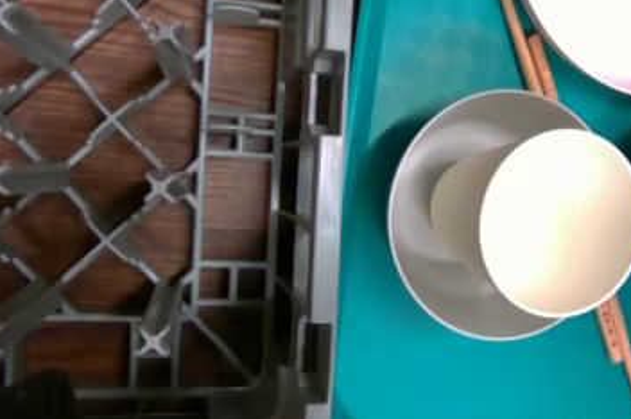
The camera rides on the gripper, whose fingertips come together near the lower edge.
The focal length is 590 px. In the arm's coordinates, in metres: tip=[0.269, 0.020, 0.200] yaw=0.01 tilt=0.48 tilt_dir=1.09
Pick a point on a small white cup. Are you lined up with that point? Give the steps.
Small white cup: pixel (538, 212)
Where the gripper would land: (258, 249)
Offset right in the image ≈ 0.105 m
Offset up in the image ≈ 0.023 m
Image right, in the arm's axes = (cos(yaw), sin(yaw)) = (cos(0.01), sin(0.01)) = (1.000, 0.010)
Image up, in the arm's axes = (-sin(yaw), cos(yaw)) = (-0.010, 1.000)
Move = offset right × image right + offset up × image up = 0.105 × (1.000, 0.010) + 0.023 × (-0.010, 1.000) = (0.105, 0.024) m
New position = tip + move = (0.269, 0.020) + (0.105, 0.024) = (0.374, 0.044) m
Distance to move = √(0.105² + 0.024²) = 0.108 m
Lined up (within 0.02 m)? 0.108 ≥ 0.02, so no
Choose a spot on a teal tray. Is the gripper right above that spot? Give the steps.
Teal tray: pixel (454, 401)
Where the gripper would land: (258, 249)
Offset right in the image ≈ 0.109 m
Offset up in the image ≈ -0.089 m
Image right, in the arm's axes = (cos(yaw), sin(yaw)) = (cos(0.01), sin(0.01)) = (1.000, 0.010)
Image up, in the arm's axes = (-sin(yaw), cos(yaw)) = (-0.010, 1.000)
Move = offset right × image right + offset up × image up = 0.109 × (1.000, 0.010) + (-0.089) × (-0.010, 1.000) = (0.110, -0.088) m
New position = tip + move = (0.269, 0.020) + (0.110, -0.088) = (0.379, -0.068) m
Distance to move = √(0.110² + (-0.088)²) = 0.141 m
Lined up (within 0.02 m)? 0.141 ≥ 0.02, so no
